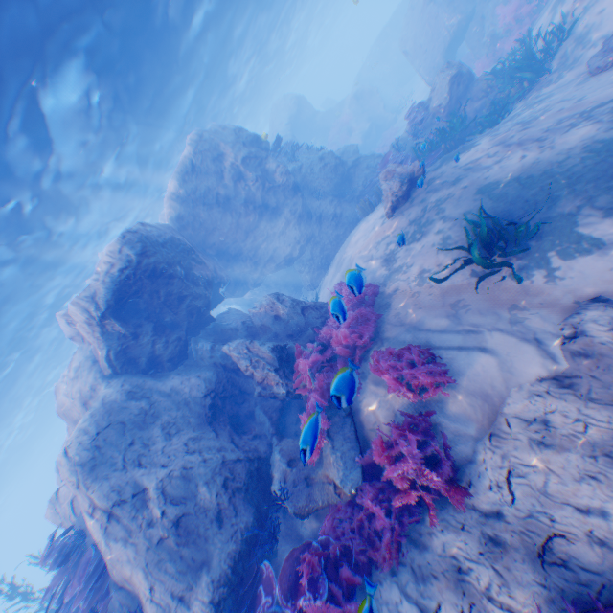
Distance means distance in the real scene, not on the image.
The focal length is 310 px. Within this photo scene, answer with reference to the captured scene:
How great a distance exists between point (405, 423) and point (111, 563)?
6.50 metres

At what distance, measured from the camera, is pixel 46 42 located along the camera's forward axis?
8.38m

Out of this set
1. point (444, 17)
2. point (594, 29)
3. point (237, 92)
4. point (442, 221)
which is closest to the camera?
point (442, 221)

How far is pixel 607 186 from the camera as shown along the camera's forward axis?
538 centimetres

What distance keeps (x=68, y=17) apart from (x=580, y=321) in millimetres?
14067

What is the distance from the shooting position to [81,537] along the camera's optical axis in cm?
754

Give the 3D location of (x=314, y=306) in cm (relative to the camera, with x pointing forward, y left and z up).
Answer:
(1012, -27, 2)

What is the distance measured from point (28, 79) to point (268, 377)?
10.7 metres

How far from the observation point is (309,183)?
51.9 feet

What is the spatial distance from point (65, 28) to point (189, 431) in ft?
38.2

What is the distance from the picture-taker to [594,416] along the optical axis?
13.4ft

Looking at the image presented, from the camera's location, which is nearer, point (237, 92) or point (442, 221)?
point (442, 221)

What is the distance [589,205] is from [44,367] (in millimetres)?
34256

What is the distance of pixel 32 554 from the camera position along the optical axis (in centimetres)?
1287

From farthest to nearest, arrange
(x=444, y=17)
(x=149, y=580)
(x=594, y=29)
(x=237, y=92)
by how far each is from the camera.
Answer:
1. (x=237, y=92)
2. (x=444, y=17)
3. (x=594, y=29)
4. (x=149, y=580)

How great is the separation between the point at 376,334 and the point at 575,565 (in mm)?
4379

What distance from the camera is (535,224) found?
567 cm

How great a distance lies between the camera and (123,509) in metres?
6.35

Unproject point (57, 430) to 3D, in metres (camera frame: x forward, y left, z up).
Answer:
(54.09, 43.87, -21.89)

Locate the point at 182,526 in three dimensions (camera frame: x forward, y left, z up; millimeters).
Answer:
(6141, 2485, -4404)

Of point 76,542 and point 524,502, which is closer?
point 524,502

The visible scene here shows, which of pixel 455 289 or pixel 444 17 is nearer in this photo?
pixel 455 289

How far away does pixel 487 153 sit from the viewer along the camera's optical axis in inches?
316
